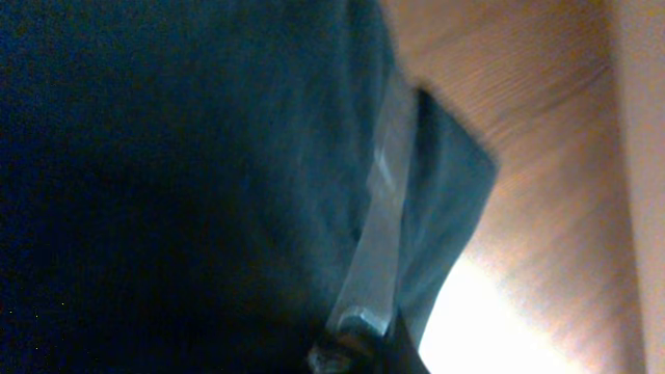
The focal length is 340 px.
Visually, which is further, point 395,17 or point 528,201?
point 528,201

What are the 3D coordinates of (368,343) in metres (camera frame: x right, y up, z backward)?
(0.007, -0.030, -0.064)

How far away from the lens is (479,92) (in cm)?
22.6

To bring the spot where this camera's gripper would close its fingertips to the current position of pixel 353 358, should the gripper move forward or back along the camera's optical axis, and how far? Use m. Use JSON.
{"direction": "back", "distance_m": 0.036}

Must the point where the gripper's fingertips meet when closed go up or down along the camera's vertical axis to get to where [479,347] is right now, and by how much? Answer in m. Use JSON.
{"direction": "down", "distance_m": 0.098}

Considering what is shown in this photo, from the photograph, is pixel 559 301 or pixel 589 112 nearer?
pixel 589 112

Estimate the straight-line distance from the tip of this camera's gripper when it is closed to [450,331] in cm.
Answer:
20.2

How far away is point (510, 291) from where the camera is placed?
27.7cm

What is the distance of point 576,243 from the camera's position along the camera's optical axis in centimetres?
30.0

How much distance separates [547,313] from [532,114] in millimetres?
182

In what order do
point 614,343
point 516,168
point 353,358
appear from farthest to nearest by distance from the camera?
point 614,343 → point 516,168 → point 353,358

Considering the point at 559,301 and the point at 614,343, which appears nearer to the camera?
the point at 559,301

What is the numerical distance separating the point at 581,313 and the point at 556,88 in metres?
0.22

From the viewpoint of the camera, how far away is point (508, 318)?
0.924 ft

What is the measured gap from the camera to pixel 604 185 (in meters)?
0.30

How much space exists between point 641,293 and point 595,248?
0.11m

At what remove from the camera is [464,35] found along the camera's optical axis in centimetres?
21.4

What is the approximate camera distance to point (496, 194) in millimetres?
250

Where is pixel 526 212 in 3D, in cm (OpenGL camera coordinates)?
(15.7, -2.1, -26.7)

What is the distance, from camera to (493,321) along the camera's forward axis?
275mm

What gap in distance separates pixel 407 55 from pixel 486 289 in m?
0.19

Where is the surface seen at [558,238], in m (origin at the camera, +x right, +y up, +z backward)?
(0.198, -0.046, -0.289)

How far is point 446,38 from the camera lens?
20.9cm

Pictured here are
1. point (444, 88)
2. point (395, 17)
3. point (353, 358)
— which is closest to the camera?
point (353, 358)

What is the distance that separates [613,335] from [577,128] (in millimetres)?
242

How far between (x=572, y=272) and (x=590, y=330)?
3.25 inches

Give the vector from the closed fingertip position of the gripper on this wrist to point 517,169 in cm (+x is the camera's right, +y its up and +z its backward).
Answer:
(14.3, 4.7, -15.9)
